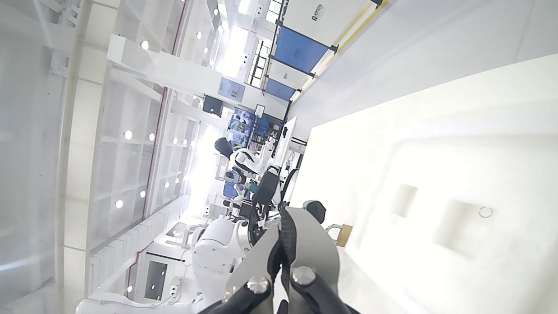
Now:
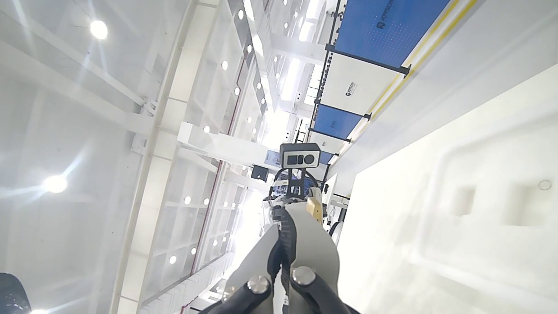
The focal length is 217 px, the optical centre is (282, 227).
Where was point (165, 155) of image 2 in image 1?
[94, 78]
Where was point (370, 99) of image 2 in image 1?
[338, 27]
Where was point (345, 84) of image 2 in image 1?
[312, 6]
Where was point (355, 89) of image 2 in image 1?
[323, 13]
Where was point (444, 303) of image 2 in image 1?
[371, 293]
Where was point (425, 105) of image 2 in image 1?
[396, 45]
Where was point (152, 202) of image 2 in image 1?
[83, 139]
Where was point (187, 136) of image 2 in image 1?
[120, 53]
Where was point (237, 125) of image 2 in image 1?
[184, 41]
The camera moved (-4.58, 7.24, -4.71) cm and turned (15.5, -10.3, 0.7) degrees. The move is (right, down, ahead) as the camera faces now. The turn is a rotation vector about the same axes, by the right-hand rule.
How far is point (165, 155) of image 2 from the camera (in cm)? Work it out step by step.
In image 1: (94, 78)
Lens distortion: too large to triangulate
Estimated depth ≈ 347.0 cm
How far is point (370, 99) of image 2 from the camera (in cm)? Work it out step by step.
In image 1: (338, 27)
Lens distortion: too large to triangulate
Estimated depth ≈ 372.7 cm
